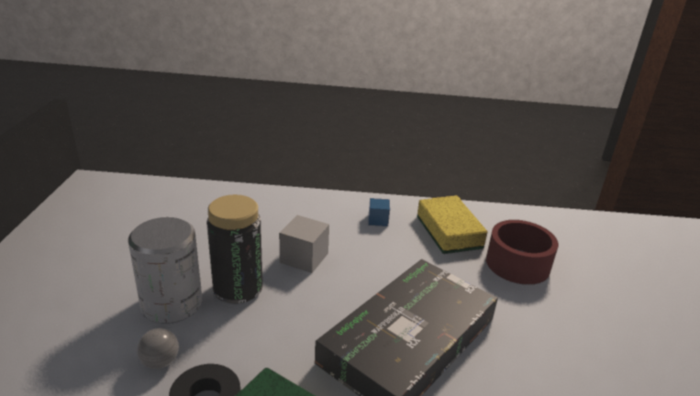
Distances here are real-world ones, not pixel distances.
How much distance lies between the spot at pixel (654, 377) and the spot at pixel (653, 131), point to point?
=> 1645 mm.
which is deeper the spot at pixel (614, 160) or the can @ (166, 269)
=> The spot at pixel (614, 160).
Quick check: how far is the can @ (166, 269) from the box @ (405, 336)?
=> 278 mm.
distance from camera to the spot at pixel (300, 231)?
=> 757 mm.
